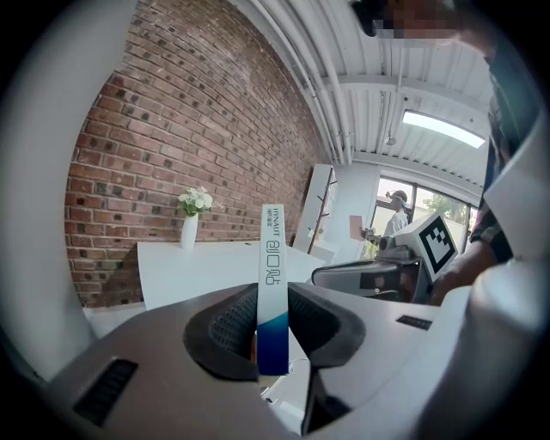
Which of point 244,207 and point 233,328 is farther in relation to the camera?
point 244,207

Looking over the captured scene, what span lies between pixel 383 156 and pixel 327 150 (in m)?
1.270

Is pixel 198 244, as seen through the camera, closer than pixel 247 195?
Yes

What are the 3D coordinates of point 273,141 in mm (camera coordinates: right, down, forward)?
(14, -701, 1027)

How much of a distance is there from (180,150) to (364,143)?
304.3 centimetres

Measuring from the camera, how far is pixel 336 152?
7.282 ft

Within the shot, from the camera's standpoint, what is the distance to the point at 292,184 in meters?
1.492

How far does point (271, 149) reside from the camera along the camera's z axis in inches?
40.94

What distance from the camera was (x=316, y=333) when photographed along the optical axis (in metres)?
0.062

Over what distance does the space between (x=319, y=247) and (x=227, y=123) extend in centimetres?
163.3

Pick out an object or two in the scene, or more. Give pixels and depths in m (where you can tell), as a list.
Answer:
- long ceiling lamp (443, 128)
- window (427, 209)
- slim bandage box (273, 250): 0.103 m

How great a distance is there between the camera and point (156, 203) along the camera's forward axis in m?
0.495

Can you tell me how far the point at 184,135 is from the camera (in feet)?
1.636

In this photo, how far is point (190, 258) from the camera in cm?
52.5

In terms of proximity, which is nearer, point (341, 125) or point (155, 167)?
point (155, 167)

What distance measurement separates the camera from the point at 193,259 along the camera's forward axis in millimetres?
530

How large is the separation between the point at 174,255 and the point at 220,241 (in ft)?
1.273

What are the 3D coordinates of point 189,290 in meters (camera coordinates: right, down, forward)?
(-0.255, 0.215, 0.335)
